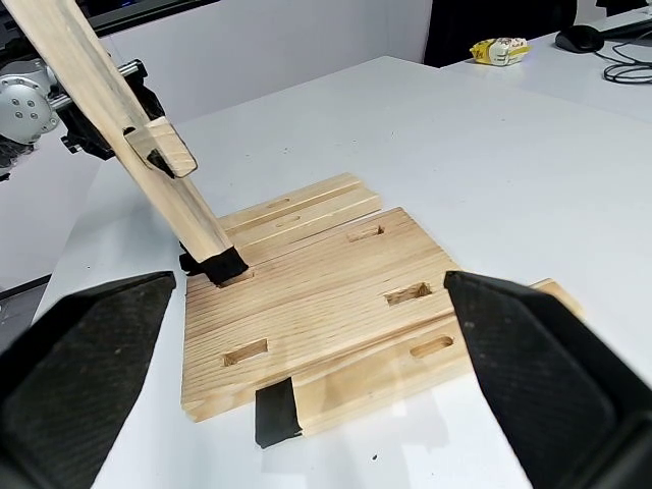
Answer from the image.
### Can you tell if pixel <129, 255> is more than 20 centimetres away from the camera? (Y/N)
Y

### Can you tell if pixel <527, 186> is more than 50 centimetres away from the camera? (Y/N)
N

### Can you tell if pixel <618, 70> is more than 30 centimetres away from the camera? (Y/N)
Y

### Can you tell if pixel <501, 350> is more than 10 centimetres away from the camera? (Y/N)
N

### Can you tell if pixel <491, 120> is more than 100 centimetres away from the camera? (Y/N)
N

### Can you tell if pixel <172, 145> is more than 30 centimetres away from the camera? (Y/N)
N

